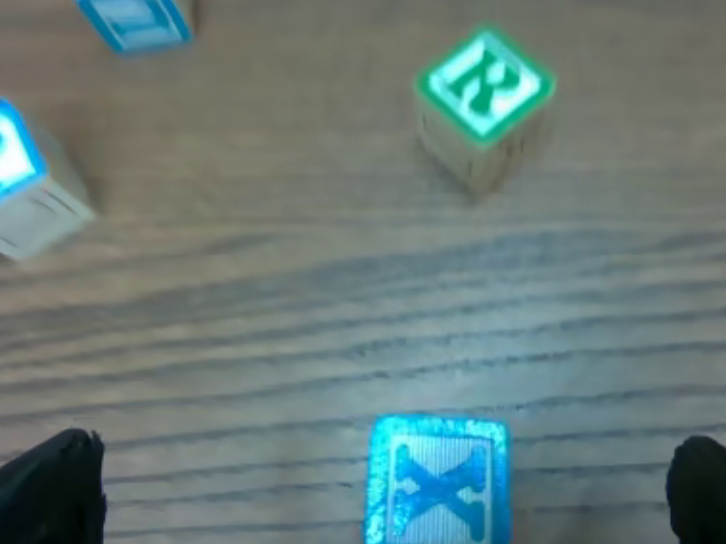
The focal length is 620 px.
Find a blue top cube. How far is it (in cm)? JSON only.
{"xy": [437, 521], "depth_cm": 13.0}
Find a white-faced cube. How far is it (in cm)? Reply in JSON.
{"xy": [8, 190], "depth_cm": 16.9}
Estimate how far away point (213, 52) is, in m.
0.22
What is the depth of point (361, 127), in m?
0.20
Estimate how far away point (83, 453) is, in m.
0.08
